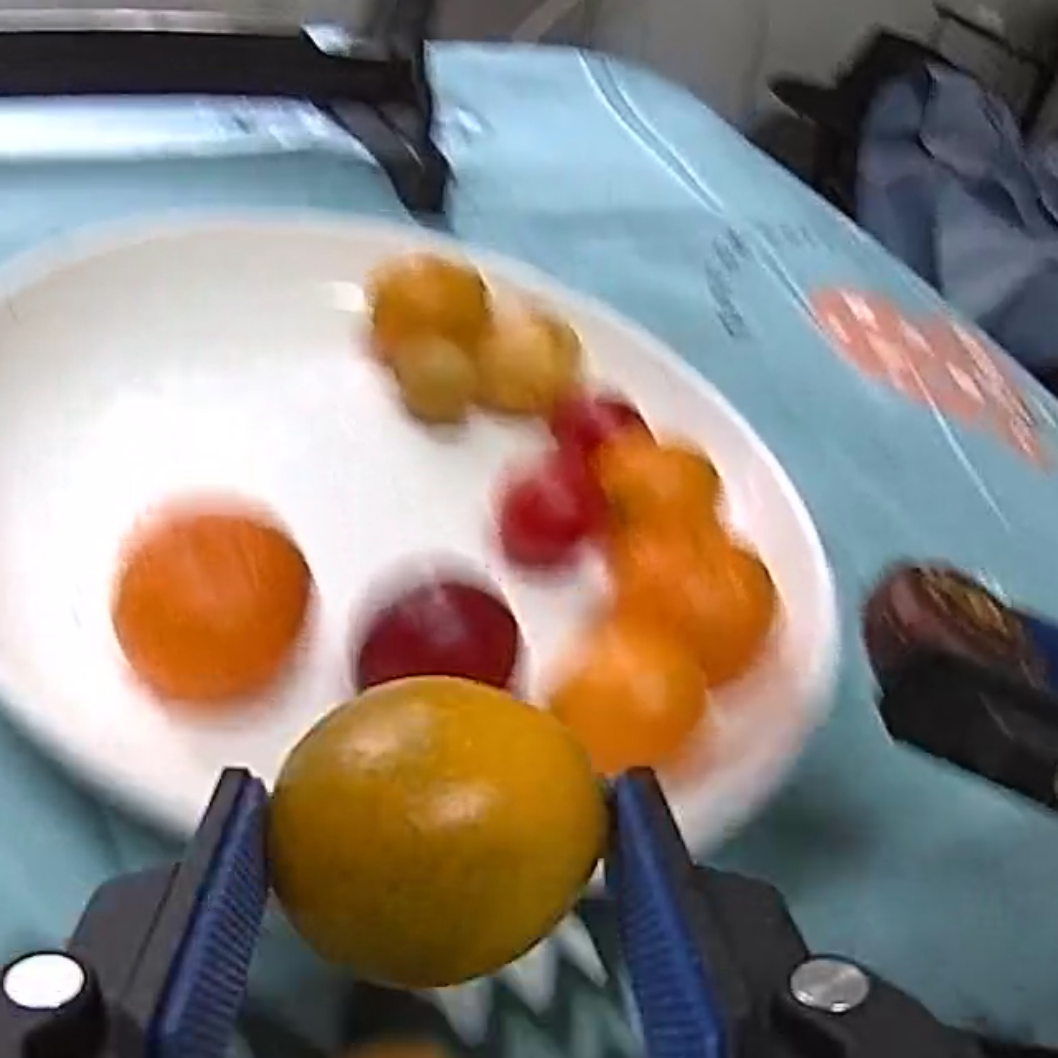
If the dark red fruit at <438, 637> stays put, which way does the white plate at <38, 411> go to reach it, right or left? right
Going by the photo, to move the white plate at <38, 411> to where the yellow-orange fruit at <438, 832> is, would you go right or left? right
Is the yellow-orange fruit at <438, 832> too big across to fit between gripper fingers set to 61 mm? no
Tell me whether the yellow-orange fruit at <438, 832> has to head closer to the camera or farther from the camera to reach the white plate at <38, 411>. farther
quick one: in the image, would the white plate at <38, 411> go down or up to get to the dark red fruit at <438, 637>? down
